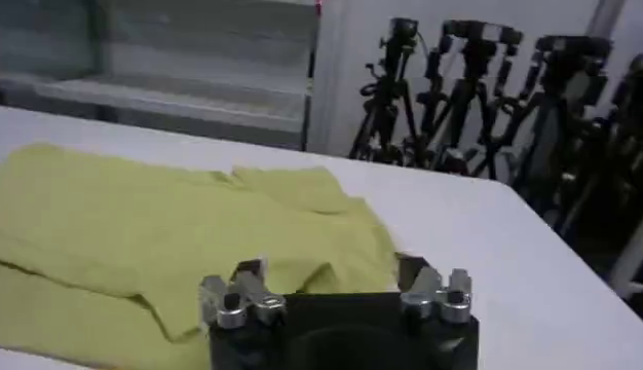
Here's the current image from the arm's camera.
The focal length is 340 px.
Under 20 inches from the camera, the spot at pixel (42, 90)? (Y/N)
N
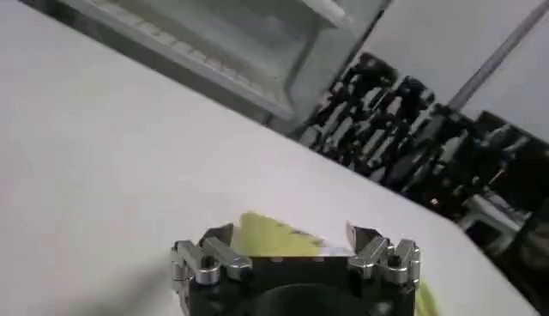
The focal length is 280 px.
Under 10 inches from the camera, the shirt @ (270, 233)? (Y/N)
N
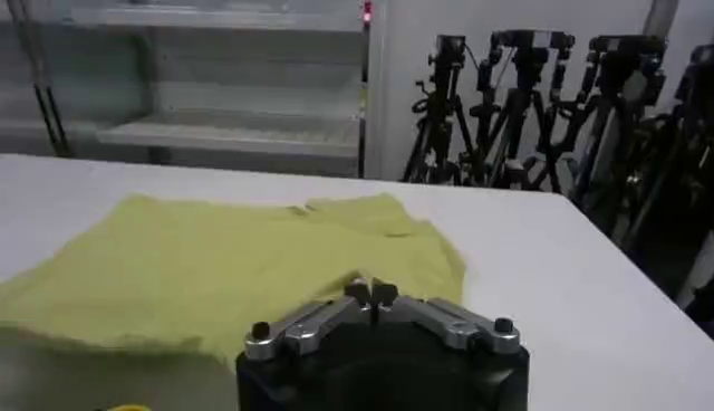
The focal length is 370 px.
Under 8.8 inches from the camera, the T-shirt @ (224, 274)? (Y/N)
N
